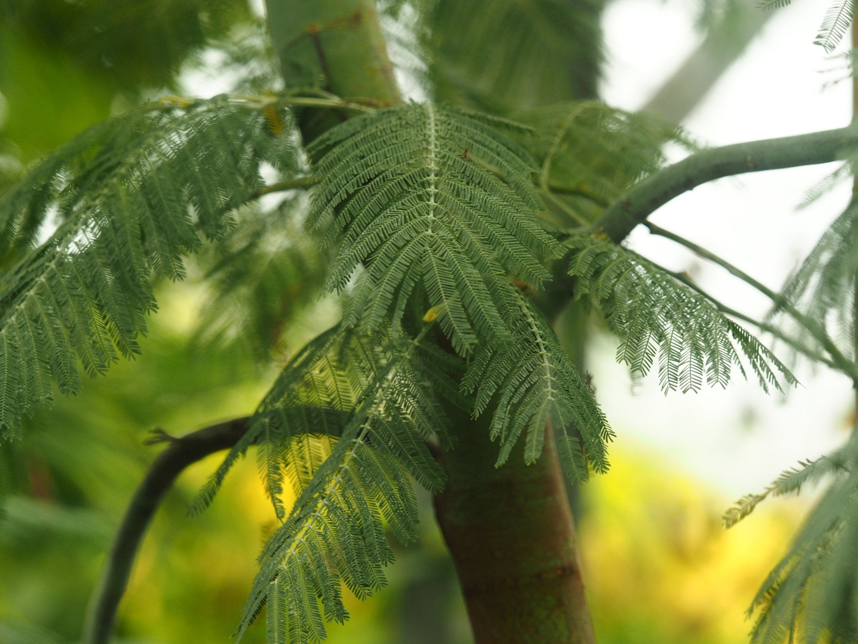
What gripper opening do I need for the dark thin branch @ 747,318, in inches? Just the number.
0.1
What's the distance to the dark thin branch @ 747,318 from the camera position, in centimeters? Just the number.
50.9
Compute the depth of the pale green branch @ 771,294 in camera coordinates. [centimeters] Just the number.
53.2
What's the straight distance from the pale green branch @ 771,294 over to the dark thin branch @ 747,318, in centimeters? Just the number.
3.0
